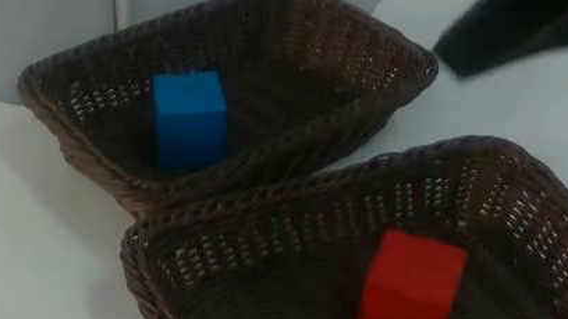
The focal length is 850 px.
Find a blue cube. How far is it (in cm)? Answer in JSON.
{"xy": [190, 119], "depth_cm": 61.7}
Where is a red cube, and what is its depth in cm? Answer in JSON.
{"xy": [412, 290], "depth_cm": 50.0}
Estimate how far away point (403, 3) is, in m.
0.869
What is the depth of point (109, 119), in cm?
69.2
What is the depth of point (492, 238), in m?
0.599
